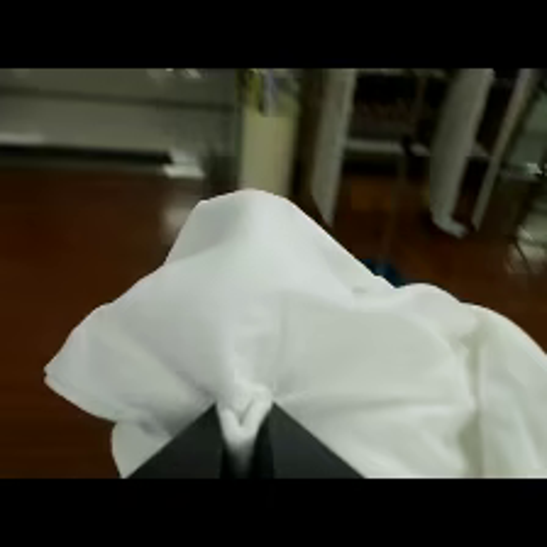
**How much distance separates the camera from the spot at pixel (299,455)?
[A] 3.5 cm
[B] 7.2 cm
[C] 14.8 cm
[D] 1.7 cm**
C

